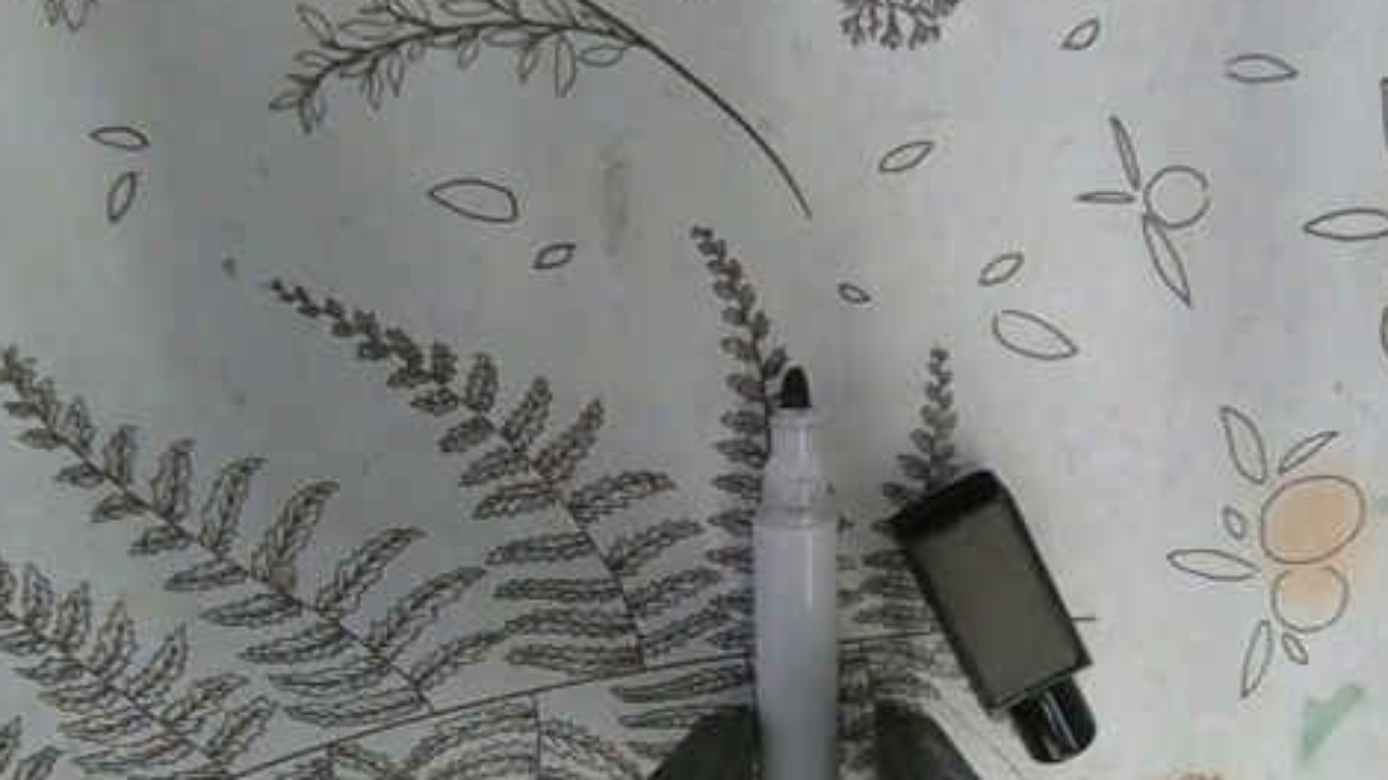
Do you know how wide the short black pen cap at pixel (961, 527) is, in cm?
about 1.3 cm
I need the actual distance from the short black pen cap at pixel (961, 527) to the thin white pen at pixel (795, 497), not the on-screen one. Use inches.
about 0.7 in
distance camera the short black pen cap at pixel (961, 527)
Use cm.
about 13.9 cm
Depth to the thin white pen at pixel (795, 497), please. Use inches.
about 5.4 in
